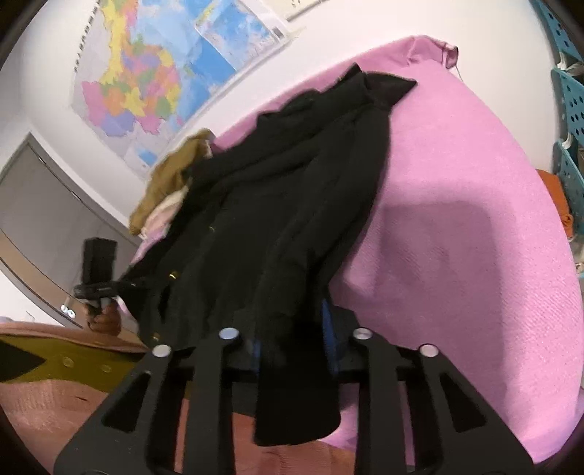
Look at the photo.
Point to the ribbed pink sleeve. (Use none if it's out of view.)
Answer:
none
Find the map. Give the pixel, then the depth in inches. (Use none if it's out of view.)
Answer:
(x=146, y=73), 16.6 inches
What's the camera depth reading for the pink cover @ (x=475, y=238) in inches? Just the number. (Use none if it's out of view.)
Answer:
3.4
